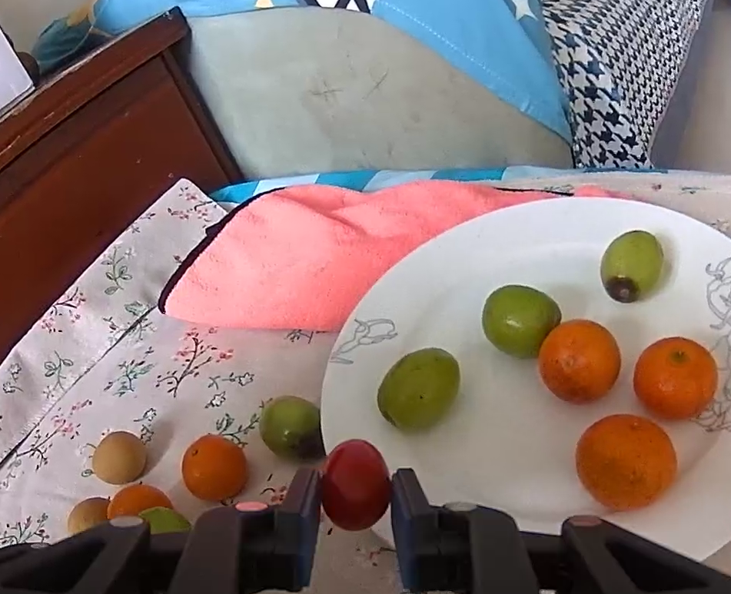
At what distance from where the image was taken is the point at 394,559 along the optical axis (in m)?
0.19

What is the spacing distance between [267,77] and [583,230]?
0.30 meters

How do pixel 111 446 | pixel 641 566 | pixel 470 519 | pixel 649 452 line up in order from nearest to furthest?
pixel 641 566, pixel 470 519, pixel 649 452, pixel 111 446

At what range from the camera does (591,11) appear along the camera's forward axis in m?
0.49

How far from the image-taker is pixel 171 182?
0.49 m

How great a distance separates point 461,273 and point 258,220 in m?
0.15

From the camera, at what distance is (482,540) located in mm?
83

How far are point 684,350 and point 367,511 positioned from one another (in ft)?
0.43

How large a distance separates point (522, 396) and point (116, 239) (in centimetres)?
35.8

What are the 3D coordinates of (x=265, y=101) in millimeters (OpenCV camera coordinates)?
(-86, -174, 479)

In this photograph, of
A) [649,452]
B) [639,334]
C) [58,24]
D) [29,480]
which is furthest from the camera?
[58,24]

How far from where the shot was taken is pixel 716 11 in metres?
1.33

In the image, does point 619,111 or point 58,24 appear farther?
point 58,24

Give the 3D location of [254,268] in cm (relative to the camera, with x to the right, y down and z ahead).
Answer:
(-6.7, -1.8, 34.4)

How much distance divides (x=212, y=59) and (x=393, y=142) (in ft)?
0.61

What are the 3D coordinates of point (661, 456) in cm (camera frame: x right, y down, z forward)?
(9.3, 4.8, 15.8)

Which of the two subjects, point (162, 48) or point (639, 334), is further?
point (162, 48)

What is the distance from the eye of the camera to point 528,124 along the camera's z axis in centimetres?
37.2

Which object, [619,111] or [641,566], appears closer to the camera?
[641,566]

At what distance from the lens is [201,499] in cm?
23.9

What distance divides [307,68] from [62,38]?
1.203ft

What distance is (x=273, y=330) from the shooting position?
334mm

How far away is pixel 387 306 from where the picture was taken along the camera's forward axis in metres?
0.28
